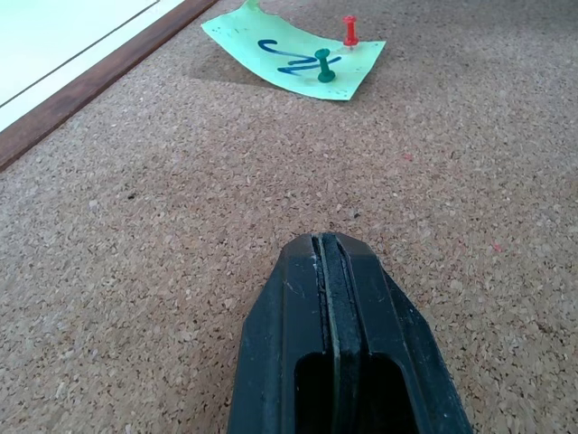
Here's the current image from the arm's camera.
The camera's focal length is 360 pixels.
1. Not the pixel distance, the real one: how far is the red pushpin at 350,30 from the green-headed pin at 323,64? Report lengths in meters.
around 0.029 m
2. How far off is the green-headed pin at 323,64 from whoever took this picture? Report lengths in meters.
around 0.166 m
3. For this image, determine the depth of pixel 546,159. Report lengths in meters.
around 0.130 m
4. Please tell me whether pixel 136,311 or the red pushpin at 350,30 is farther from the camera.
the red pushpin at 350,30
5. dist pixel 378,107 to pixel 106,291? Report lengths in meters.
around 0.126 m
6. With pixel 556,315 as zero, what's the depth of pixel 378,107? Report lengths in meters.
around 0.058 m
